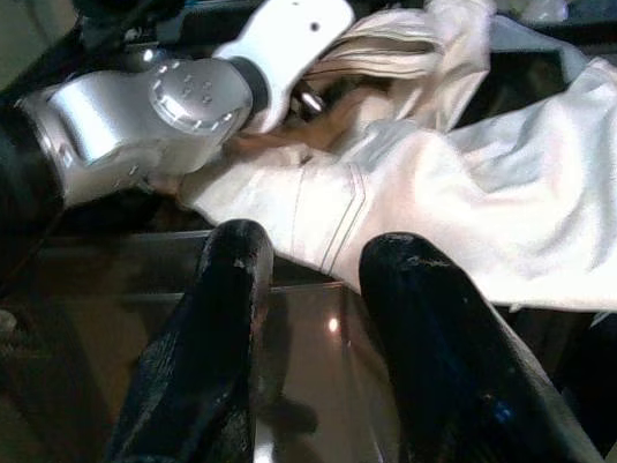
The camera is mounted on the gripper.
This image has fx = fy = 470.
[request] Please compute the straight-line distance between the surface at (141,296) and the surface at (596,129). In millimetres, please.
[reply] 307 millimeters.
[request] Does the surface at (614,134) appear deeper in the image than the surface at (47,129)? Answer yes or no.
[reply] Yes.
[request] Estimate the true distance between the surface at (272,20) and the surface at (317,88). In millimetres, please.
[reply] 62 millimeters.
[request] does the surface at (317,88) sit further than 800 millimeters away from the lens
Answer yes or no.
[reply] No.
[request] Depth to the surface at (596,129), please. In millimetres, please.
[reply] 269 millimeters.
